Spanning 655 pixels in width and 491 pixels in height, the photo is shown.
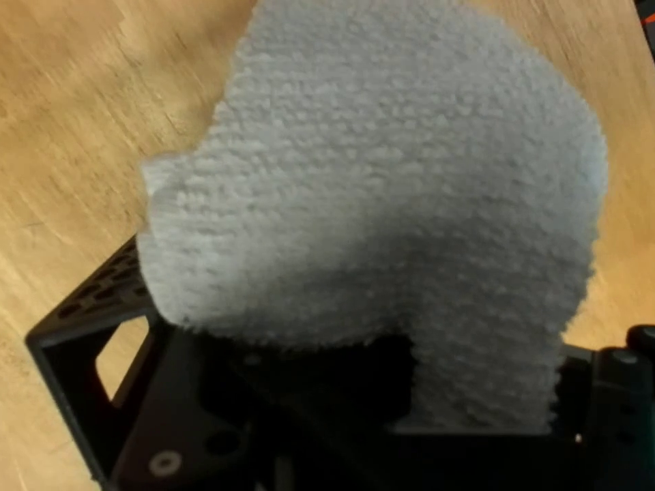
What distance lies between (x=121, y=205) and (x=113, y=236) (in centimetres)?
1.8

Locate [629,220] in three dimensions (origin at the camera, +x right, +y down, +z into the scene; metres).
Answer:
(0.175, -0.014, 0.295)

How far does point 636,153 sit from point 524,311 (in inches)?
9.47

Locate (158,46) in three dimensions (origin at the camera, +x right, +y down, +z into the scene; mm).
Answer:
(-80, -95, 237)

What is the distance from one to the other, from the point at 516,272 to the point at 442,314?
0.016m

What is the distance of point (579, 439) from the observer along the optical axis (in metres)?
0.083

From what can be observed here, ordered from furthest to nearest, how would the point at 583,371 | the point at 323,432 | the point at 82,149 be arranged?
the point at 82,149 > the point at 583,371 > the point at 323,432

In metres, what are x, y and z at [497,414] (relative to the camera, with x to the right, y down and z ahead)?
(0.032, 0.031, 0.094)

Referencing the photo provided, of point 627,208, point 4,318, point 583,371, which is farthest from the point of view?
point 627,208

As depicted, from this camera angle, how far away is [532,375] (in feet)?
0.304

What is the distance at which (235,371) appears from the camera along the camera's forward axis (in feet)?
0.321

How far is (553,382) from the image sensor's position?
0.094 metres

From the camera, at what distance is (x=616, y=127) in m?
0.277

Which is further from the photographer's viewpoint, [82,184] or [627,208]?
[627,208]

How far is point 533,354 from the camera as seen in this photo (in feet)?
0.307

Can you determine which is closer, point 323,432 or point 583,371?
point 323,432

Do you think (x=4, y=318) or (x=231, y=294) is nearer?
(x=231, y=294)

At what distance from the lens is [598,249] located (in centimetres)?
29.8

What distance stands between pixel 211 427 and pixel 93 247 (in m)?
0.208

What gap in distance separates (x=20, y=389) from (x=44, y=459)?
0.159 ft

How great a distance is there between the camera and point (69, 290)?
26.6cm

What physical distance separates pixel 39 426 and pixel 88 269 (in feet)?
0.341

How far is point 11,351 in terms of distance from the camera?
0.893ft
